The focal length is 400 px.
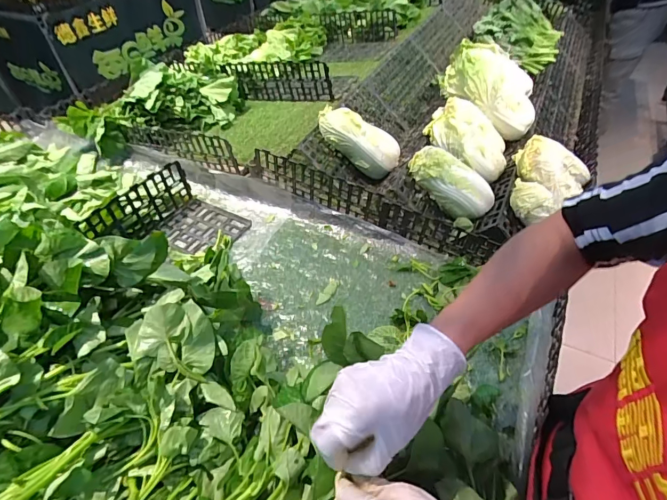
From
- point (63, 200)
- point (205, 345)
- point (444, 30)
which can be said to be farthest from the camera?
point (444, 30)

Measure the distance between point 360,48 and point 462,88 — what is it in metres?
0.68

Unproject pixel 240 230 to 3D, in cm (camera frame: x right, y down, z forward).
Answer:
(-20.5, -4.3, 90.1)

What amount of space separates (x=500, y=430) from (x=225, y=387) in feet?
1.28

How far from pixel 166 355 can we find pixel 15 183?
2.527 feet

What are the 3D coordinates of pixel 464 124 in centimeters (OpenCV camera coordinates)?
(32.1, -30.7, 95.5)

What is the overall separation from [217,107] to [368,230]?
0.65 metres

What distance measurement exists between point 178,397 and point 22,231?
0.29 m

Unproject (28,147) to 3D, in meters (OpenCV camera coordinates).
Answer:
(-0.804, -0.272, 1.110)

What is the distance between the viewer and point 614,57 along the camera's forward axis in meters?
1.93

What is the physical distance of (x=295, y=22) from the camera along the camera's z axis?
1557mm

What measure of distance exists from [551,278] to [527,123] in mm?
742

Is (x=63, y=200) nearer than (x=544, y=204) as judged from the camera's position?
No

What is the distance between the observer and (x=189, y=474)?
1.555 ft

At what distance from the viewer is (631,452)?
247mm

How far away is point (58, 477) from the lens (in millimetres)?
413

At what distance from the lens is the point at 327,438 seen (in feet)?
1.03

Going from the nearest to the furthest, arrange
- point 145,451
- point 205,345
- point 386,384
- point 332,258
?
point 386,384, point 145,451, point 205,345, point 332,258

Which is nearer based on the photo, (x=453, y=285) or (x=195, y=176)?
(x=453, y=285)

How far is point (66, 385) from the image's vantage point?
472 mm

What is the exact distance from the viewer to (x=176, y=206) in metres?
0.96

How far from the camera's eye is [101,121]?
1.06 m

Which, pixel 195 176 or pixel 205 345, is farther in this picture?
pixel 195 176
